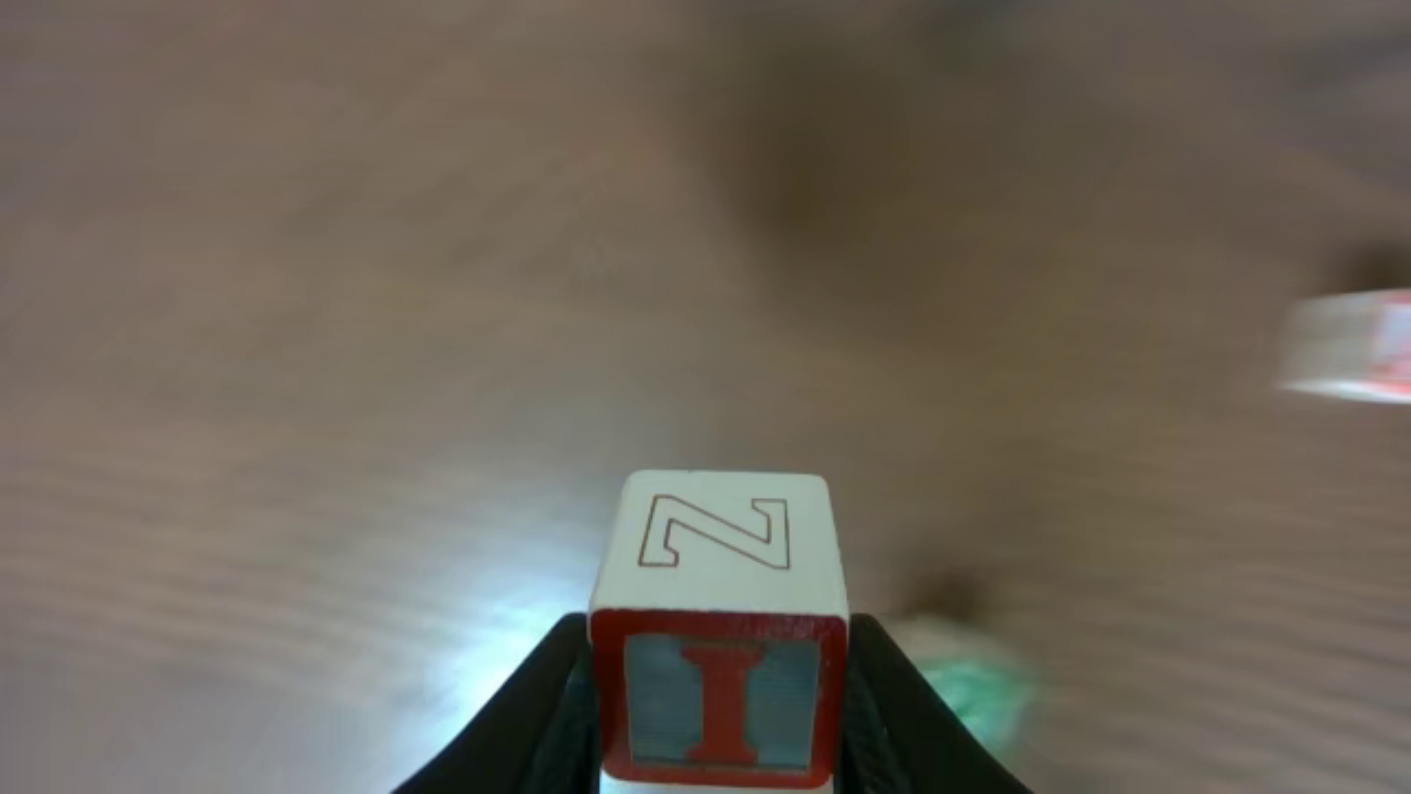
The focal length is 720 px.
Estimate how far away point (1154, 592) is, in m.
0.240
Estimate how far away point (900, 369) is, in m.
0.234
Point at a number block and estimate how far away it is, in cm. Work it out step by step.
Pixel: (717, 616)
Edges: (589, 624), (845, 633)
Size in pixels = √((845 − 589)² + (633 − 624)²) = 256 px
Actual size ≈ 2.9 cm
Depth = focal length × actual size ÷ size in pixels = 720 × 2.9 ÷ 256 = 8.2 cm
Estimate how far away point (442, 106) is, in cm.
22.7
